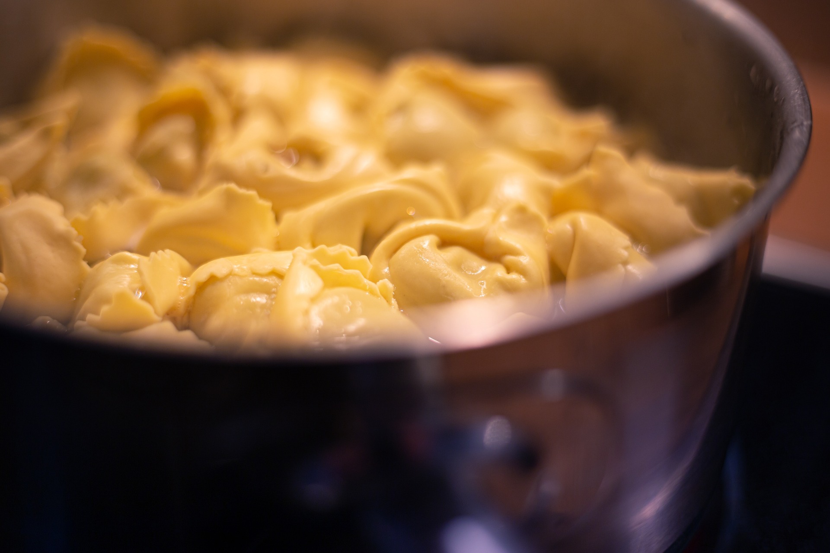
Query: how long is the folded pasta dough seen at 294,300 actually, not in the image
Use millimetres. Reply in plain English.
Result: The longest measurement of the folded pasta dough seen at 294,300 is around 39 millimetres.
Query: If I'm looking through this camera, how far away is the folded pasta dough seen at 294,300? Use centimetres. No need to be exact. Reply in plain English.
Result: In camera coordinates, the folded pasta dough seen at 294,300 has a depth of 18 centimetres.
